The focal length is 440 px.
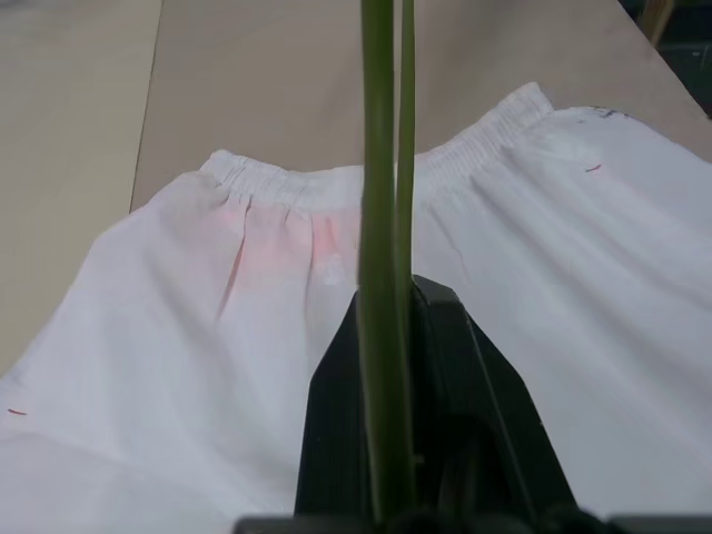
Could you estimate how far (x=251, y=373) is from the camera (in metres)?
0.236

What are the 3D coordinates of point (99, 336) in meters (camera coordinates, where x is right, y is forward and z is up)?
(-0.157, 0.268, -0.043)

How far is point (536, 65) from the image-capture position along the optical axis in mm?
309

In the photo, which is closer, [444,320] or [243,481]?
[444,320]

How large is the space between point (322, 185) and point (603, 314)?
0.178 m

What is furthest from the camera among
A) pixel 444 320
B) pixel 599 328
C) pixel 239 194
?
pixel 239 194

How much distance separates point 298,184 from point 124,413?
6.78 inches

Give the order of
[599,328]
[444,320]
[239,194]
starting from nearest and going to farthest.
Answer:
[444,320] < [599,328] < [239,194]

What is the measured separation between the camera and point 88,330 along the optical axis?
27.1cm

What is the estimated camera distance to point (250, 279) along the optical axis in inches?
10.28

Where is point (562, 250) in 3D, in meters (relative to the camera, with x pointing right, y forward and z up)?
(0.107, 0.226, 0.008)

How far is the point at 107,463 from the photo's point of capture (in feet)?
0.770

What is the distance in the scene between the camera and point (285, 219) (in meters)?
0.277

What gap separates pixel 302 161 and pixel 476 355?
278 millimetres

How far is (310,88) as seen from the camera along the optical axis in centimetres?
35.8

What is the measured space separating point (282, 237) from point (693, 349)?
0.717ft

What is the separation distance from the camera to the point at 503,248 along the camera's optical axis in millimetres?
234

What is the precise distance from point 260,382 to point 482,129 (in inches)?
7.68

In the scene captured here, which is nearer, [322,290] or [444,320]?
[444,320]

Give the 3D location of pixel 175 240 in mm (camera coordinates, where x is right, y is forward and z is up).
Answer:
(-116, 283, 17)

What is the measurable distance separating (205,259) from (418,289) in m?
0.220

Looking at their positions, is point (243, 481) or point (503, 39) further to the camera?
point (503, 39)

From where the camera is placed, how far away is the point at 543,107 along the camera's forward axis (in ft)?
0.810
